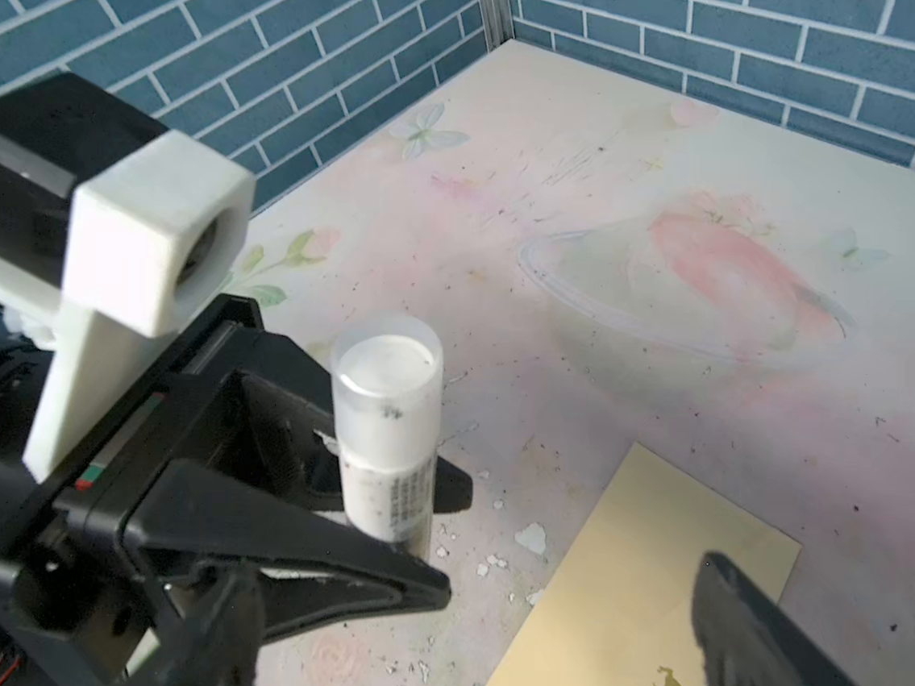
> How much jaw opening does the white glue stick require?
2.4 centimeters.
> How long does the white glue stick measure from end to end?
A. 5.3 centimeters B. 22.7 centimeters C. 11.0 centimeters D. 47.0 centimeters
A. 5.3 centimeters
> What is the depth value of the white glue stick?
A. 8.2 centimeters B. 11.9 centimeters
B. 11.9 centimeters
